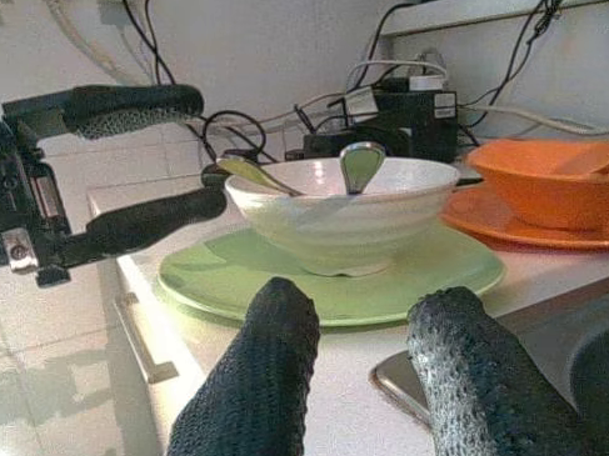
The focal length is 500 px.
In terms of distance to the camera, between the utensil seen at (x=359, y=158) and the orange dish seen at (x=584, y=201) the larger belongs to the orange dish.
